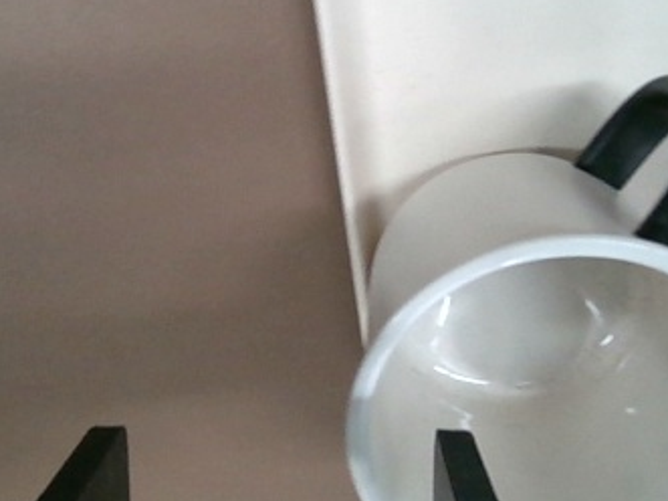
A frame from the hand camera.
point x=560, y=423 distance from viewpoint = 240 millimeters
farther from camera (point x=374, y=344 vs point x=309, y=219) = Point x=309, y=219
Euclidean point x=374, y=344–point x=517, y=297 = 96 millimeters
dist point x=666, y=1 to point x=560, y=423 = 127 millimeters
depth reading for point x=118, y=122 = 245 millimeters
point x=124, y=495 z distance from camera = 161 millimeters
